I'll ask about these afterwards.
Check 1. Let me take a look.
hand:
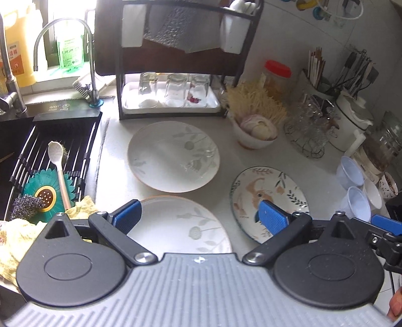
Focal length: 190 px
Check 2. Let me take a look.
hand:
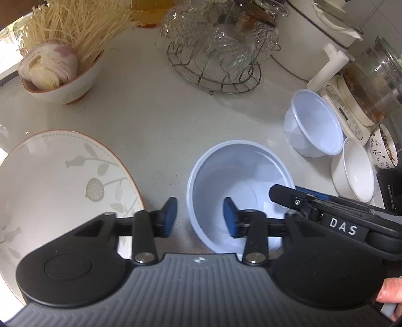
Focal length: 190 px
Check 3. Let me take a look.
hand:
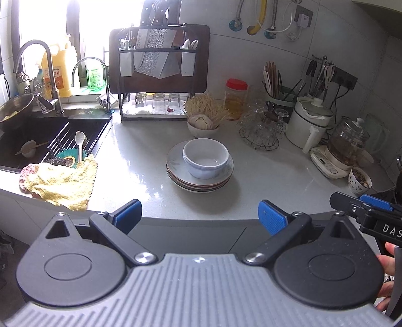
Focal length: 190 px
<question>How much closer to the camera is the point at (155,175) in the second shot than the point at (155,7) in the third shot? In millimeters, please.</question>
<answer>254</answer>
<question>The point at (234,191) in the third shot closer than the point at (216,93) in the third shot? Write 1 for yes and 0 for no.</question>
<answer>1</answer>
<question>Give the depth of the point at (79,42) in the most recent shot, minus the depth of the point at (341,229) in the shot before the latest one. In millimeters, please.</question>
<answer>602</answer>
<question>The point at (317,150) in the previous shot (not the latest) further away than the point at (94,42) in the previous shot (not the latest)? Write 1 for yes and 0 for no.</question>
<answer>1</answer>
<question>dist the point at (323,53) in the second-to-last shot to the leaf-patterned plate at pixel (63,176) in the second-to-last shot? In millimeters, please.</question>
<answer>451</answer>
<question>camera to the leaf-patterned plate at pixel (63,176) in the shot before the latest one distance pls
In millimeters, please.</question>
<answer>159</answer>
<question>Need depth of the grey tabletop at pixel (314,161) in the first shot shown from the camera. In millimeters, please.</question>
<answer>506</answer>
